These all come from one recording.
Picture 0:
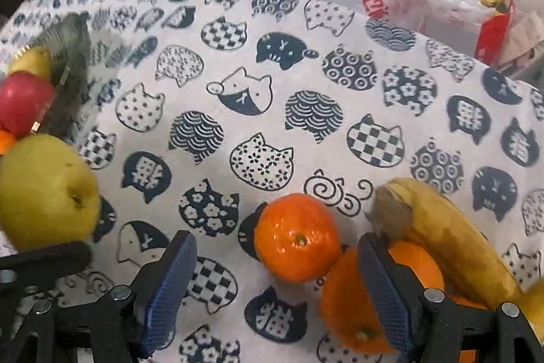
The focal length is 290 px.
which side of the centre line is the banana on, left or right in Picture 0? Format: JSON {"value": "right"}
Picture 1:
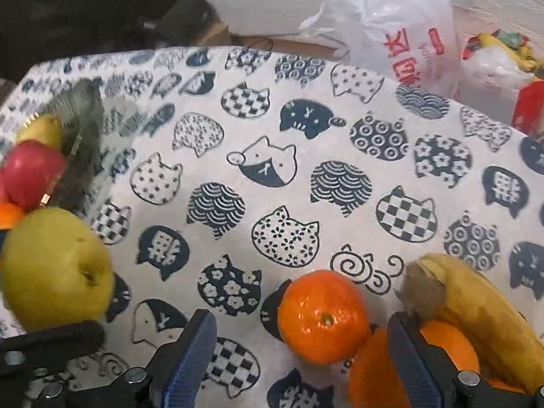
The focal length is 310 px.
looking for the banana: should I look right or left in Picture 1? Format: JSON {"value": "right"}
